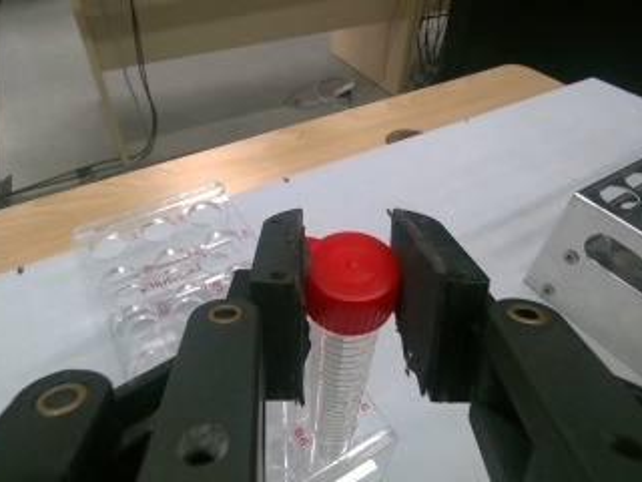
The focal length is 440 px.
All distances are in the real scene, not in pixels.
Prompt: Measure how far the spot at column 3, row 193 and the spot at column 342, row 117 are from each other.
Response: 1.39 m.

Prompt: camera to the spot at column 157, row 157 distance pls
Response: 1.51 m.

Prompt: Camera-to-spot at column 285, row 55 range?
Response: 2.21 m.

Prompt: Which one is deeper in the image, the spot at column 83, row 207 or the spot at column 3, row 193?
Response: The spot at column 3, row 193.

